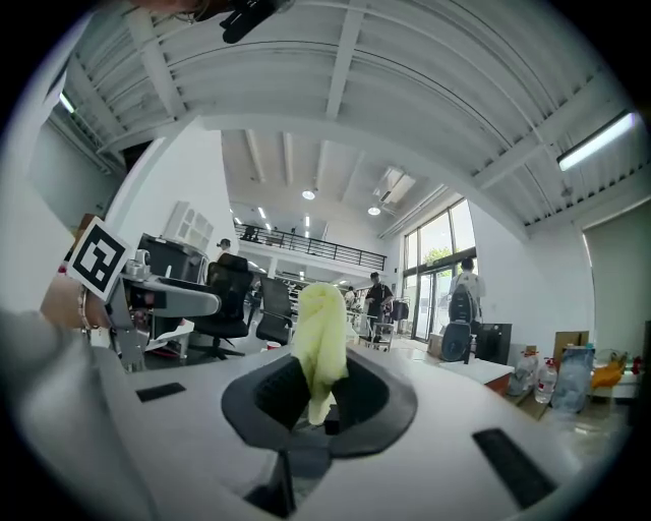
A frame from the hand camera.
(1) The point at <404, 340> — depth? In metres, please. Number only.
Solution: 4.30
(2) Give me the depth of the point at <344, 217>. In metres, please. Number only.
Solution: 6.79
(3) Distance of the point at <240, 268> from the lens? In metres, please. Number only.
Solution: 1.63
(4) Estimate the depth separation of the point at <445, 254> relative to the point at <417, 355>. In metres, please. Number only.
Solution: 1.24
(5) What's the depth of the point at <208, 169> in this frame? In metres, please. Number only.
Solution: 2.24
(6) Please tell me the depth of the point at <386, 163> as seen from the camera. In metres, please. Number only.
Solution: 4.22
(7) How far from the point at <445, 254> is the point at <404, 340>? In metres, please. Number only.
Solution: 2.99
